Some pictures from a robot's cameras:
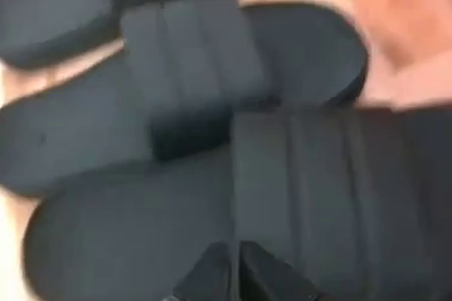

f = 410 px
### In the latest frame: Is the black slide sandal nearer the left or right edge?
Left.

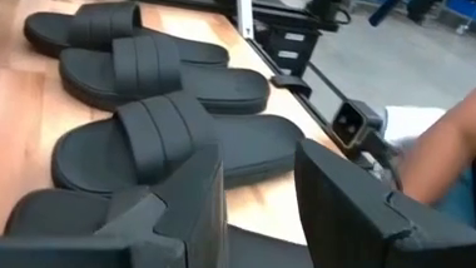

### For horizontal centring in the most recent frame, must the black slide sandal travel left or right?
Right.

